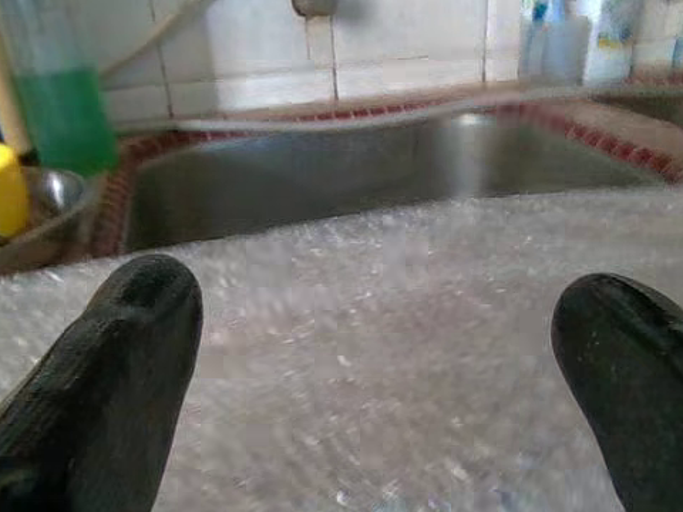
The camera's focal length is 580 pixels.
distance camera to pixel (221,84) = 65.5 cm.
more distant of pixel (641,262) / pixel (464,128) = Pixel (464,128).
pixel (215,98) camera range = 65.9 cm.
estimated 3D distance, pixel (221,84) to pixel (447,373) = 54.8 cm.
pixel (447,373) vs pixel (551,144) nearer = Pixel (447,373).
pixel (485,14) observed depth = 70.0 cm.
